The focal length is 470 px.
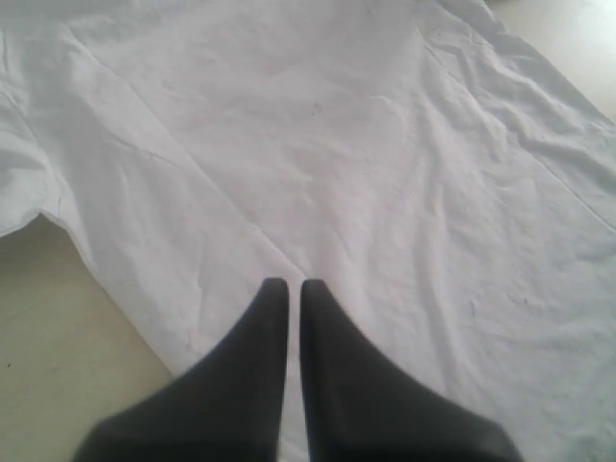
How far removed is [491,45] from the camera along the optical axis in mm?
480

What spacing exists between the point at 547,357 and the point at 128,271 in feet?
1.034

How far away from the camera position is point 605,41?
527 mm

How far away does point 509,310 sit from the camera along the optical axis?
1.234ft

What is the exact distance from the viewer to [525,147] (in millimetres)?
444

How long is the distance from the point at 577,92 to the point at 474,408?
0.334 metres

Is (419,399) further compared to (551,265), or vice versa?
(551,265)

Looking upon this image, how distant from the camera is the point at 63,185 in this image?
1.066ft

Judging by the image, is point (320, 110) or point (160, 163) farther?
point (320, 110)

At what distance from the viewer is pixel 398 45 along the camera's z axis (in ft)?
1.479

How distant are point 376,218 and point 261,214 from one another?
9.4cm

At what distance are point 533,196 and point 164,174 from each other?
0.316 m

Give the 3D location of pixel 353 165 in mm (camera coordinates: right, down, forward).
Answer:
(40, -37, 394)

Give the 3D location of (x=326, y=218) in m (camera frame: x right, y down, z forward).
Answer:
(0.017, 0.007, 0.370)

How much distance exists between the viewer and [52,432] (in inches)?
11.06

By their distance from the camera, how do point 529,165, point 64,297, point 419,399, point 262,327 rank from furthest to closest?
point 529,165 → point 64,297 → point 262,327 → point 419,399

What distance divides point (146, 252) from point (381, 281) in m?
0.173

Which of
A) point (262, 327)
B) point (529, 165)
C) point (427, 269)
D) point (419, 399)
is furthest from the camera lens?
point (529, 165)

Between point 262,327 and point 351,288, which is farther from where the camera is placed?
point 351,288

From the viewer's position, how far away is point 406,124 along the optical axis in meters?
0.424

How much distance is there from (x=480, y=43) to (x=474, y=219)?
19.3cm

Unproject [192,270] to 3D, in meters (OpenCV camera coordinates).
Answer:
(-0.079, 0.043, 0.331)

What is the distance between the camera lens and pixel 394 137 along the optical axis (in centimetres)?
41.5
